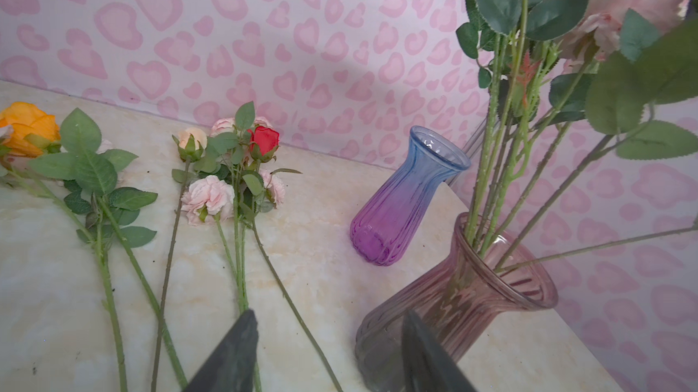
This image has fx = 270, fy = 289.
### What's the along-axis gap between the gripper tips and the blue-to-purple vase at column 404, row 201?
304 mm

### How far do I need to slide sideways to line up with the blue-to-purple vase at column 404, row 201?
126 mm right

